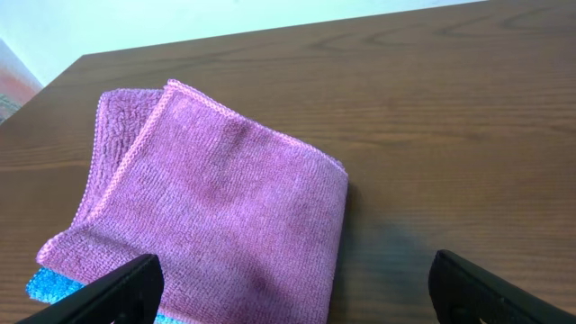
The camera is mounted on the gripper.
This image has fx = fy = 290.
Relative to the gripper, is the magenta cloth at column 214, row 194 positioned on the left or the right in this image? left
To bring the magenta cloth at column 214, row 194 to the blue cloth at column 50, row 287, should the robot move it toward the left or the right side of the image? left
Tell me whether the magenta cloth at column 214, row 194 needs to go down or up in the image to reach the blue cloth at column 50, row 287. down
